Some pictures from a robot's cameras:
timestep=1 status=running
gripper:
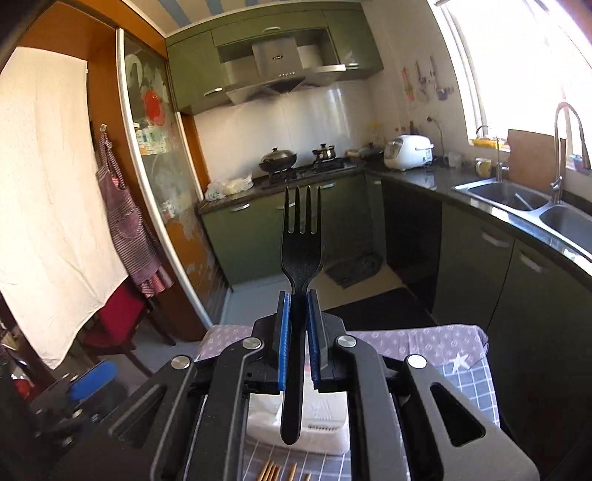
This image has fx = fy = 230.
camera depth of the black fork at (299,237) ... 0.5 ft.
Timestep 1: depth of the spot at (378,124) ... 6.1 ft.
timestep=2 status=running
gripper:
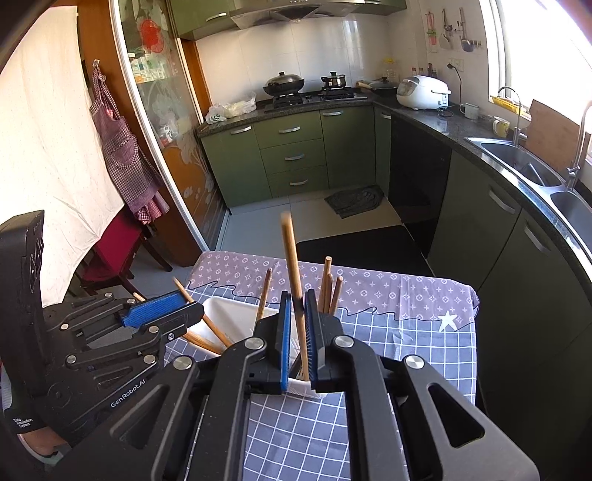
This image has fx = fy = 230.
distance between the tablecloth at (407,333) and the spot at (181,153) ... 4.7 ft.
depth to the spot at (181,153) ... 4.0 ft.
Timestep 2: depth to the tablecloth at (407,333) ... 1.0 ft.
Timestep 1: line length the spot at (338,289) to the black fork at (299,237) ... 5.3 ft.
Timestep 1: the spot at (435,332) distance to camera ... 1.2 ft.
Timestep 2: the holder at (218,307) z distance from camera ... 0.8 ft.
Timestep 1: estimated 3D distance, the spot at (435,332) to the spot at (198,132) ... 7.3 ft.
